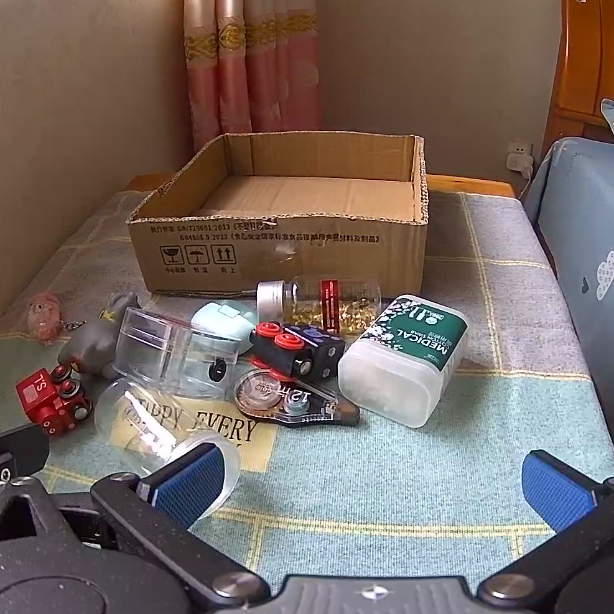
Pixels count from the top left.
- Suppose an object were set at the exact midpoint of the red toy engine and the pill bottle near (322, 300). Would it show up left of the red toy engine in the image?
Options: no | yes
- no
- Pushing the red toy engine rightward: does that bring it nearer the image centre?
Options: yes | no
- yes
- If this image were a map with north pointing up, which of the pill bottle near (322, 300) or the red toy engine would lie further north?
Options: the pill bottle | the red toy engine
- the pill bottle
